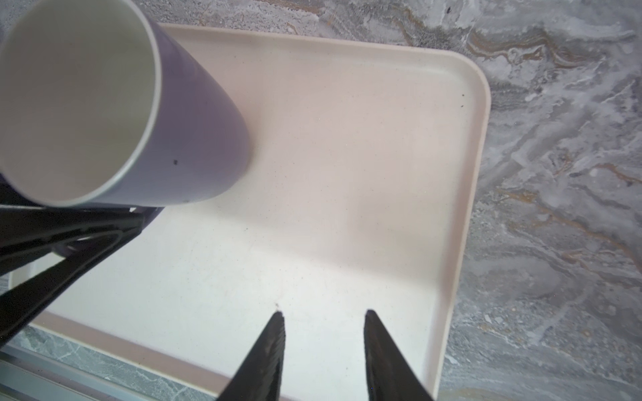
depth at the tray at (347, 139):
0.177 metres
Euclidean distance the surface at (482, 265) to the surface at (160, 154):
0.206 metres
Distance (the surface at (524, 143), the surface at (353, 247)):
0.141 metres
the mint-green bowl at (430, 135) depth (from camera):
Not found
